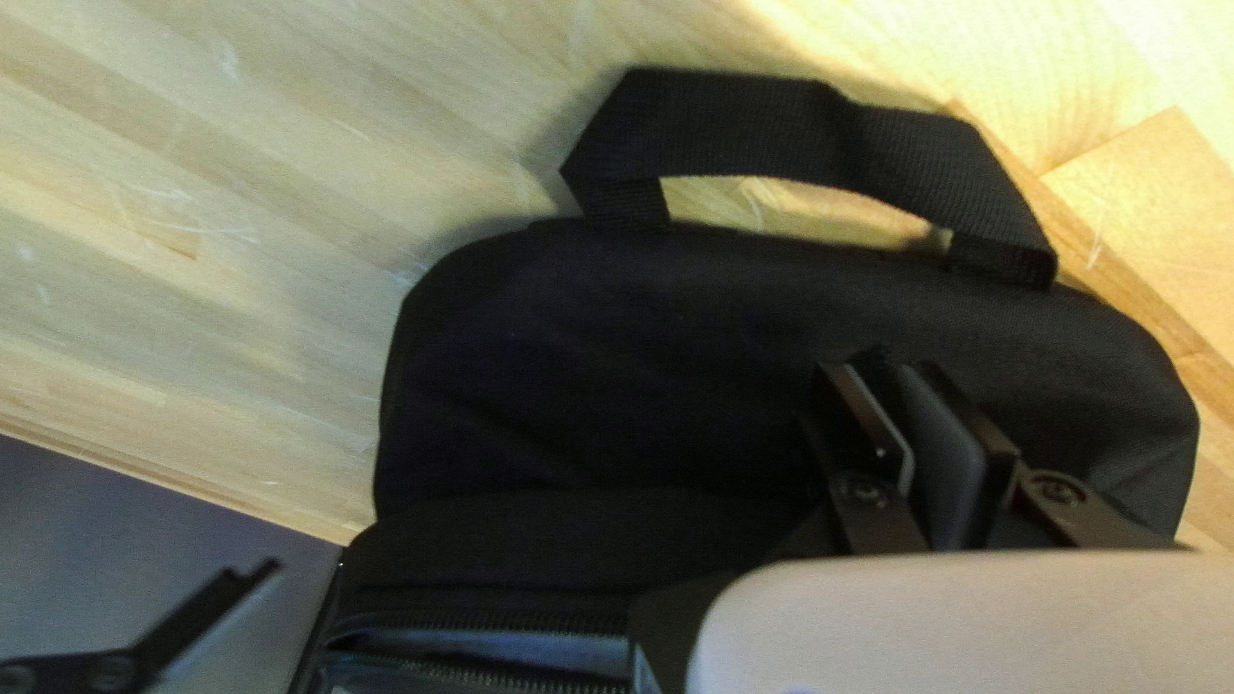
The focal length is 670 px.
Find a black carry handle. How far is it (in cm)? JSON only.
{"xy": [683, 124], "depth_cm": 15.7}
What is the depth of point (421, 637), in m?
0.149
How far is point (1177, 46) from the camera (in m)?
0.134
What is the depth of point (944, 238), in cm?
18.5
